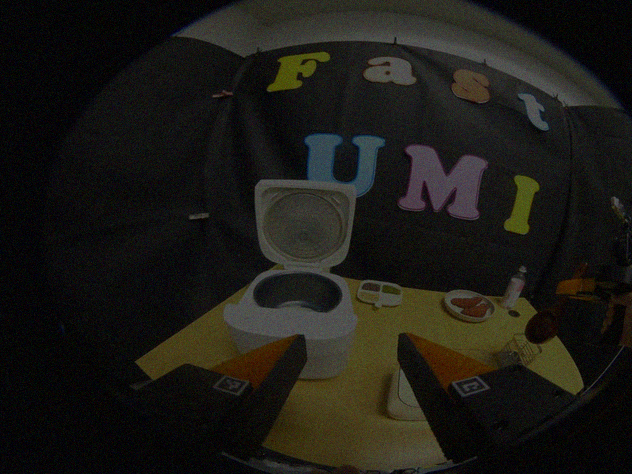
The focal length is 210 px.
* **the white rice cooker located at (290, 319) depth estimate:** 32 centimetres
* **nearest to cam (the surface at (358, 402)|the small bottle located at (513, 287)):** The surface at (358, 402)
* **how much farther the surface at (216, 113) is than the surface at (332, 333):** 54 centimetres
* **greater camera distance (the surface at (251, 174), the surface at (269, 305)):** The surface at (251, 174)
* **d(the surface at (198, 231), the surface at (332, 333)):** 91 centimetres
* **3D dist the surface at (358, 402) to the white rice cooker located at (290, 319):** 25 centimetres
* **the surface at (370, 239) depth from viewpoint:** 86 centimetres
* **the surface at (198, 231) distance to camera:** 94 centimetres
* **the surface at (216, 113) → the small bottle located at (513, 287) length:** 163 centimetres
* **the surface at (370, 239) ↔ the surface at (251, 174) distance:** 64 centimetres
